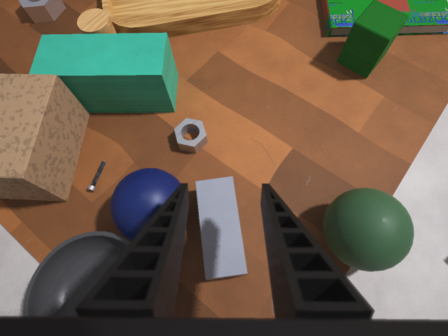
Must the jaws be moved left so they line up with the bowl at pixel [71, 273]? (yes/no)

yes

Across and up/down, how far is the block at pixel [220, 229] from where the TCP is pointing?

The offset is 3mm to the left and 49mm down.

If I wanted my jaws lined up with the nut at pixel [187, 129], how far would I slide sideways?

Approximately 34mm to the left.

